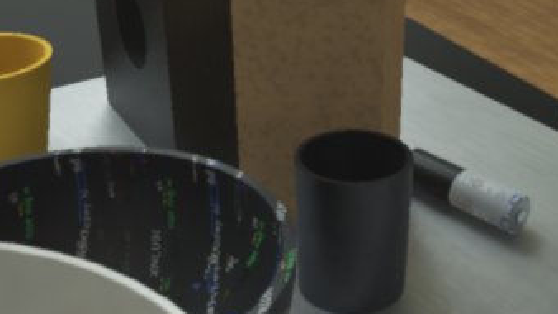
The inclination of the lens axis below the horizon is 28 degrees.
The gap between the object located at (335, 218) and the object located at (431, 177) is 5.0 centimetres.
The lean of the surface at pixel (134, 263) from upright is 39 degrees.
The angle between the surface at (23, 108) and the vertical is 10 degrees.
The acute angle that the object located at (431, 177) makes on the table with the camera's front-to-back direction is 40 degrees.
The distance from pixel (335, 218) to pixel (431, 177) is 10.4 centimetres.
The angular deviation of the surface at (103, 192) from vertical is 11 degrees.
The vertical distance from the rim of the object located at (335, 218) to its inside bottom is 5.3 centimetres.
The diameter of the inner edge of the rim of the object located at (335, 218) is 4.1 centimetres.
